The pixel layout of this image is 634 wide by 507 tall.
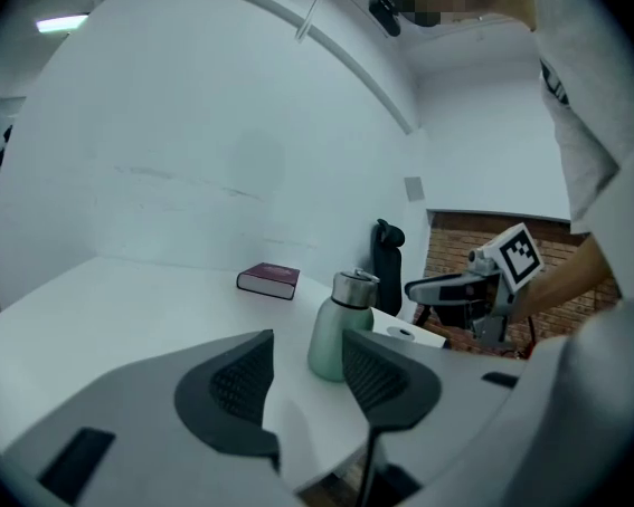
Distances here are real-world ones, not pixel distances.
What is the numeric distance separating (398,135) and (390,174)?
1.496ft

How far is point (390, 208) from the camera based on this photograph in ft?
4.064

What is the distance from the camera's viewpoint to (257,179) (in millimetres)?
583

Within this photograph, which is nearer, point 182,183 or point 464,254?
point 182,183

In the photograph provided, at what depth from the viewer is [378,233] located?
1.107 m

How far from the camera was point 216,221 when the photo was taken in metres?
0.517

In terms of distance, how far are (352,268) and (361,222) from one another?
0.946 feet

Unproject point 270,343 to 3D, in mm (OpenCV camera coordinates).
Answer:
(-31, 61, 104)

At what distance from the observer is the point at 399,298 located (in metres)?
1.197

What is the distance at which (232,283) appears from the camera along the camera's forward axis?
45.9 cm

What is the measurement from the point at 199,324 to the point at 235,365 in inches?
8.97

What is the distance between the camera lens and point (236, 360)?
72 millimetres

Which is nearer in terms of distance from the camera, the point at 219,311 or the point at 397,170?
the point at 219,311

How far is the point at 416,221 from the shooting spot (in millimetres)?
1394

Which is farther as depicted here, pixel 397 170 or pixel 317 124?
pixel 397 170

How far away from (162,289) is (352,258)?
0.915m

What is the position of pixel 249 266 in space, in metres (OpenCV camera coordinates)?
(-0.257, 0.051, 0.618)

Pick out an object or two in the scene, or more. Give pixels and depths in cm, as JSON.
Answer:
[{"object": "cup", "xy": [337, 336], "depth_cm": 18.1}]
